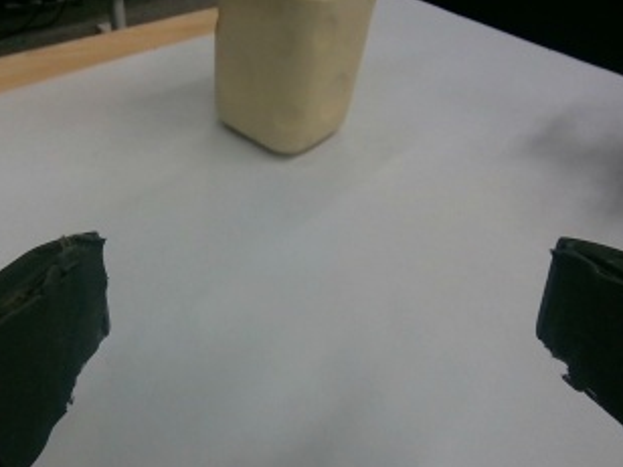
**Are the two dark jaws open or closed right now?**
The jaws are wide open.

**Of the spot seen at (290,65) and the surface at (385,150), which sits deeper in the scene?**
The surface at (385,150).

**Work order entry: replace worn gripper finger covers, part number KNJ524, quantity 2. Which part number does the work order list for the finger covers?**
The work order lists part number KNJ524.

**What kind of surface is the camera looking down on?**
A white tabletop

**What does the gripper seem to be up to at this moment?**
It seems to be hovering open over the table without holding anything, perhaps about to reach for something.

**What distance separates the surface at (476,189) from the camera?**
33 cm.

